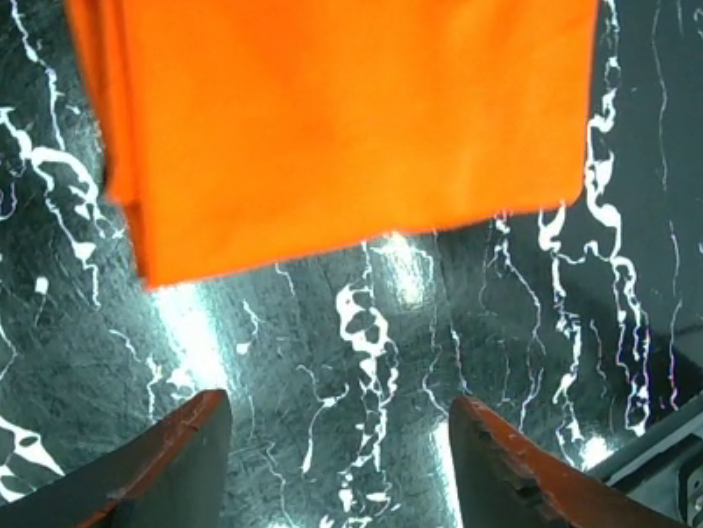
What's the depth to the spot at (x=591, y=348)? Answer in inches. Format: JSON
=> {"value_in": 17.0}
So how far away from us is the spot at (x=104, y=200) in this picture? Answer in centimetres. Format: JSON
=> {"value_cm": 26.9}
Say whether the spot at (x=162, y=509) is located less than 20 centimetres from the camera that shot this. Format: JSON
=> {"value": true}
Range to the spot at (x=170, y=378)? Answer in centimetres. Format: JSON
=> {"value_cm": 29.7}
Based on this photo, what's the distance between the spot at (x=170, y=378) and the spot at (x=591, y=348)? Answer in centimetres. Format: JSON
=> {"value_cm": 26.8}
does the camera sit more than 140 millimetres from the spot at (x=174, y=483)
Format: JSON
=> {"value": false}
